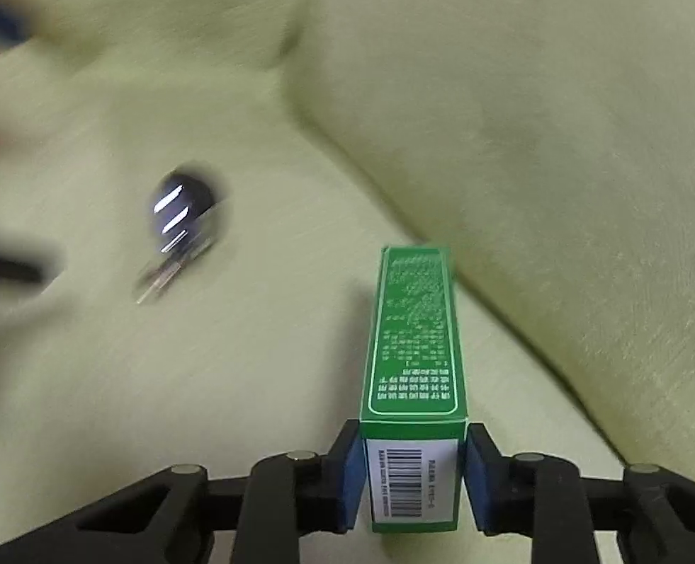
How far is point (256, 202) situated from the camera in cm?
29.8

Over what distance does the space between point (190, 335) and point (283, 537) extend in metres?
0.144

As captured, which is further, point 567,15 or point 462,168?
point 462,168

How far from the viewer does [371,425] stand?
0.127 m

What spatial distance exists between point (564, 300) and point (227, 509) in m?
0.255

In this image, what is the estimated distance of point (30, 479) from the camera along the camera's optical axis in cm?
12.7

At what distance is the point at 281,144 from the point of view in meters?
0.377

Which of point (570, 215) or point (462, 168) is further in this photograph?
point (462, 168)

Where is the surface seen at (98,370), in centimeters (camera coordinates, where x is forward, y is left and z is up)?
(16.8, 8.8, -3.0)

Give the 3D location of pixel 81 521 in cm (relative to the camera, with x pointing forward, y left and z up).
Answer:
(6.9, 4.3, -3.6)

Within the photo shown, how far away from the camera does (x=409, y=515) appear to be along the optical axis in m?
0.138

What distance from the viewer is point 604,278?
271 millimetres

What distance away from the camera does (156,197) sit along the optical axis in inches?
9.77

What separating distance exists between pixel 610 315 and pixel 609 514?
0.717 ft

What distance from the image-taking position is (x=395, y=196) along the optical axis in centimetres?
37.3

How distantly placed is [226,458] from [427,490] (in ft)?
0.235

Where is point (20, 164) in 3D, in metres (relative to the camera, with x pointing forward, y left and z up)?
(0.221, 0.165, 0.059)

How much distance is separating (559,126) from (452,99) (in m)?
0.075

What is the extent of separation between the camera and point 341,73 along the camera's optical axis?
15.44 inches

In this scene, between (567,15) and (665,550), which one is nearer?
(665,550)

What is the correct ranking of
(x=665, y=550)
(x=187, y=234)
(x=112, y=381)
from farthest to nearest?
1. (x=187, y=234)
2. (x=112, y=381)
3. (x=665, y=550)

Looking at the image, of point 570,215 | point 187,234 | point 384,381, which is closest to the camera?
point 384,381

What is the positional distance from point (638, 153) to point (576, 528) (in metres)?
0.246
